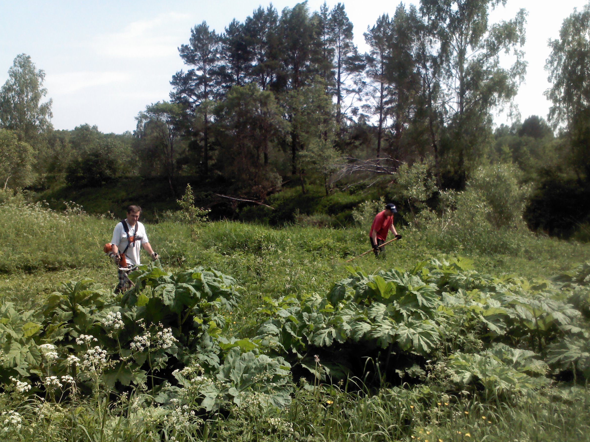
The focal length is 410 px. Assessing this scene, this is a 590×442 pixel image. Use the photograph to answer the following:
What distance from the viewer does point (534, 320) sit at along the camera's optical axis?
367cm

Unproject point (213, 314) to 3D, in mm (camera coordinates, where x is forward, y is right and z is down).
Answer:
(4289, -871, 994)

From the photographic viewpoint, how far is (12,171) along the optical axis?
32.7 metres

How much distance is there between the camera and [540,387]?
9.35 ft

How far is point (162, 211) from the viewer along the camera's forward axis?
33473mm

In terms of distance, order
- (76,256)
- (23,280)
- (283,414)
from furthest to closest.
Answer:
1. (76,256)
2. (23,280)
3. (283,414)

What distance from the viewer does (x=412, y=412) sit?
2887mm

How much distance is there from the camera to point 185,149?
41.0 meters

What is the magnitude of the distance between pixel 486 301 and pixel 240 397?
2701 millimetres

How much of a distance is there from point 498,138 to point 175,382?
129ft

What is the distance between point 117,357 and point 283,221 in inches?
1049

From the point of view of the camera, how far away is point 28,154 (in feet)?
110

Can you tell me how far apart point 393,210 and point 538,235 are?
250 inches

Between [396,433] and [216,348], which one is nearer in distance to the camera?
[396,433]

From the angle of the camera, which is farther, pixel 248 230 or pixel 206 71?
pixel 206 71

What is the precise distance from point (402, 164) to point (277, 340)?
17.2 meters

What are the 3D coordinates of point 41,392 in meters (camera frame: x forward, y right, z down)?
(3.10, -1.97, 1.33)

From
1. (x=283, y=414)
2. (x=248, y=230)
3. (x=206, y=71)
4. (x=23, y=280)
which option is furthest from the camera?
(x=206, y=71)

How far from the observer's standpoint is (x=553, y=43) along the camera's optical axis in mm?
24022

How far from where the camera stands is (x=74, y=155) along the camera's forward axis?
51.4 meters

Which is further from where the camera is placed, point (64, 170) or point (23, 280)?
point (64, 170)

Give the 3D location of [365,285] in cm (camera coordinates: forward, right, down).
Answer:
(420, 73, 67)

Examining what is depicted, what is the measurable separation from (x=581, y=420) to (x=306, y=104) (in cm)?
3274
